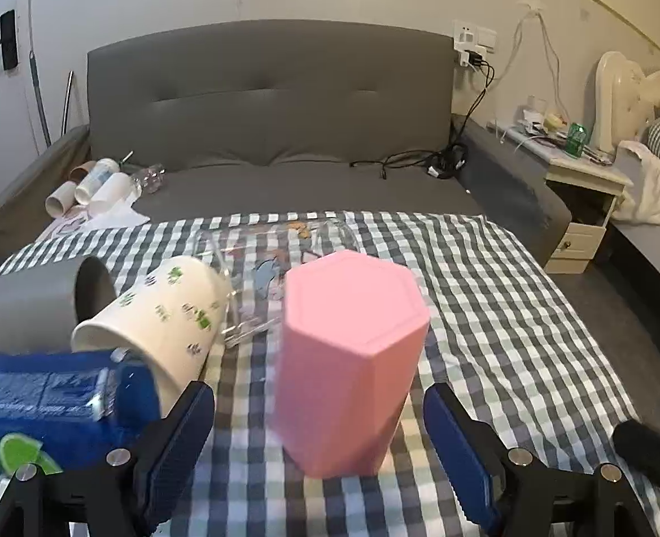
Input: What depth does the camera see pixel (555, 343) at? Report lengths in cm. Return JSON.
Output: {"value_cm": 23.3}
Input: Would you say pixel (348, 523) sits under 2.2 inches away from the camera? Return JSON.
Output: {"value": false}
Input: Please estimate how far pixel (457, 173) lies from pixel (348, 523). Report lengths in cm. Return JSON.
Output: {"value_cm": 105.4}
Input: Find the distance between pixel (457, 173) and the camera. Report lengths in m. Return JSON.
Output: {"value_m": 1.016}
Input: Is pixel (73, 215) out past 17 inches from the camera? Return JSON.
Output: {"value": true}
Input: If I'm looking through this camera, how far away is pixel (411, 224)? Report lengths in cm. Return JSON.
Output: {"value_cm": 33.2}
